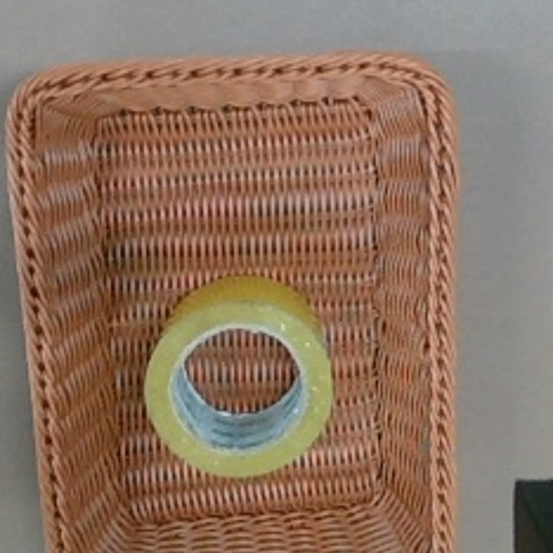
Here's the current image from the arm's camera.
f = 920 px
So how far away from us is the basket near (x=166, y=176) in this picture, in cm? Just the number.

55.5

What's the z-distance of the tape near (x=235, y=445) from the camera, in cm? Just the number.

55.7

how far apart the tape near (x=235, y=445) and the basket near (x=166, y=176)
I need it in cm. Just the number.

16.9

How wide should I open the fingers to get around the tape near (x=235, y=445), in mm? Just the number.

108

